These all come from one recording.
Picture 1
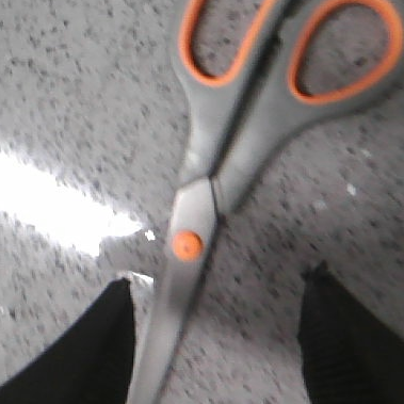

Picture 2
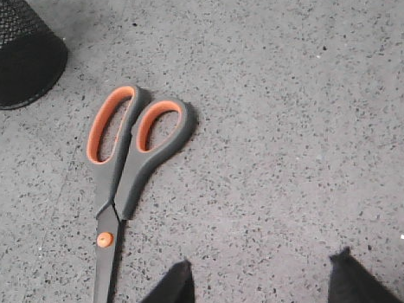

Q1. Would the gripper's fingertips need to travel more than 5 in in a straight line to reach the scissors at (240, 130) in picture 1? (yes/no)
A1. no

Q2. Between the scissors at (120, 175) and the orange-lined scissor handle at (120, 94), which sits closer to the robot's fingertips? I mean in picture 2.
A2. the scissors

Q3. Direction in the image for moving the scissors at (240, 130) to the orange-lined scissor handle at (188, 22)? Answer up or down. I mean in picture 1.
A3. up

